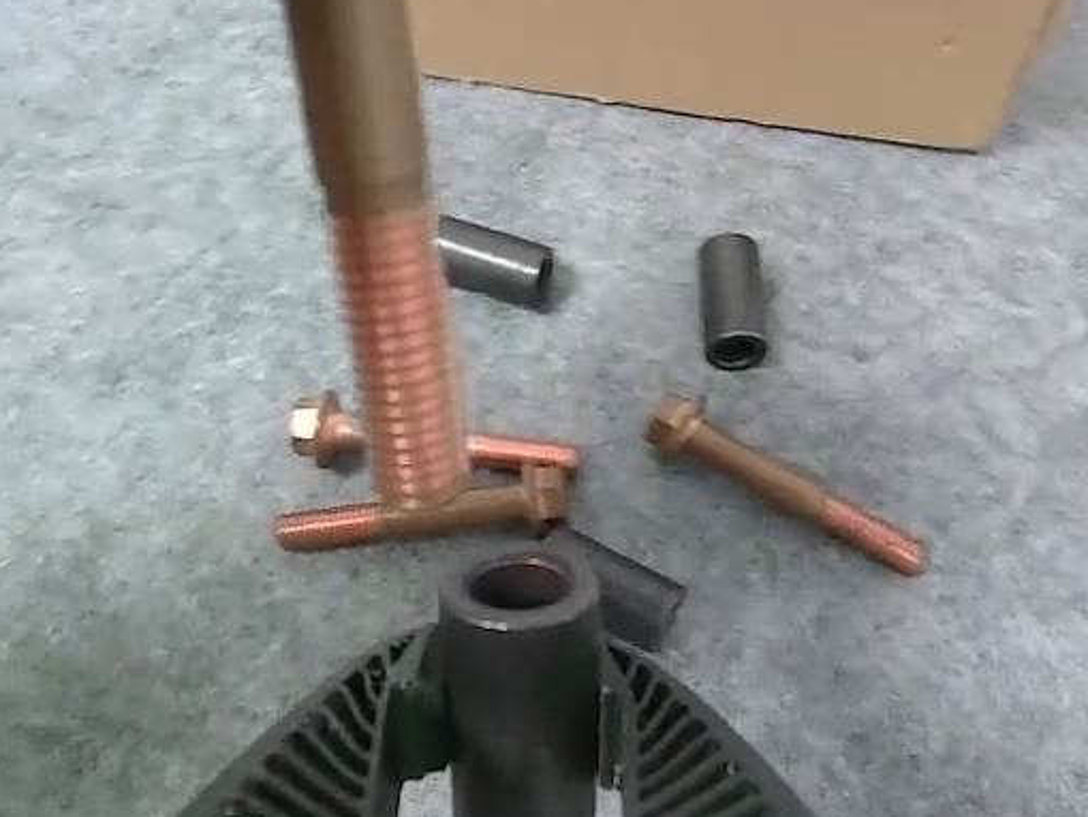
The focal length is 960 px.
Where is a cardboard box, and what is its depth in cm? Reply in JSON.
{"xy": [907, 65], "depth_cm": 27.2}
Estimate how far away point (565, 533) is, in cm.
23.3
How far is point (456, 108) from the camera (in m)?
0.312
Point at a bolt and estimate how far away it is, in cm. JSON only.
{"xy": [678, 428], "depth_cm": 24.2}
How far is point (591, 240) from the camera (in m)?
0.288
